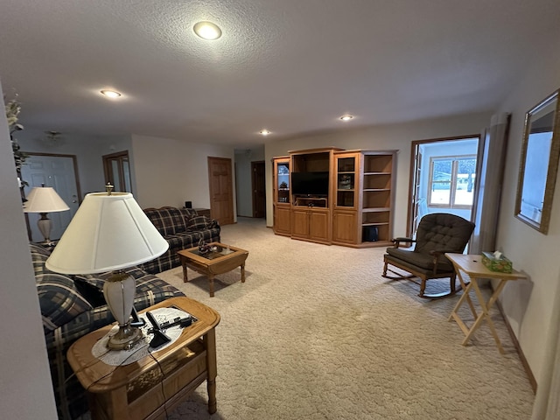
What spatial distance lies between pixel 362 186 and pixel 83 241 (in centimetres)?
442

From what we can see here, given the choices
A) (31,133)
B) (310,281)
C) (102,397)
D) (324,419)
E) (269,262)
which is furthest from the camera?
(31,133)

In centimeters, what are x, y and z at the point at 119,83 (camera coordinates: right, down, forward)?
(-164, -129, 242)

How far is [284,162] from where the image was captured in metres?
5.54

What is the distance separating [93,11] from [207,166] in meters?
5.26

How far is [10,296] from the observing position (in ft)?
1.96

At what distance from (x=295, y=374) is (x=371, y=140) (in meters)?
4.50

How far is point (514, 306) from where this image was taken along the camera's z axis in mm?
2096

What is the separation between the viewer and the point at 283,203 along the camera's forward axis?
18.6 feet

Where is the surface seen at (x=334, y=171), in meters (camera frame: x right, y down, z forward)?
(1.11, -0.79, 4.81)

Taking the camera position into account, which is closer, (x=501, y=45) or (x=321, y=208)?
(x=501, y=45)

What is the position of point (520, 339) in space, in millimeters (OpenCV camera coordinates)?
(1923, 1041, 1904)

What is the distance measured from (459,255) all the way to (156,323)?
2713 millimetres

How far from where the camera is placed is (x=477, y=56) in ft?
6.56

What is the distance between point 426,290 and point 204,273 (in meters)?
2.76

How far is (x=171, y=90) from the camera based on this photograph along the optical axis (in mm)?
2635

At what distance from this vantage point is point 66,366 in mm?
1264

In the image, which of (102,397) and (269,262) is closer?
(102,397)

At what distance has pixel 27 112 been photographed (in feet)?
10.9

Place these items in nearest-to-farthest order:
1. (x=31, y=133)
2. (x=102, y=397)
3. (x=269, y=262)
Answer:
(x=102, y=397) < (x=269, y=262) < (x=31, y=133)

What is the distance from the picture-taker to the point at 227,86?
2.54 metres

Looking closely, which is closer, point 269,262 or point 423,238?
point 423,238

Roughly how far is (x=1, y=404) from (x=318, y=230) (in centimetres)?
477
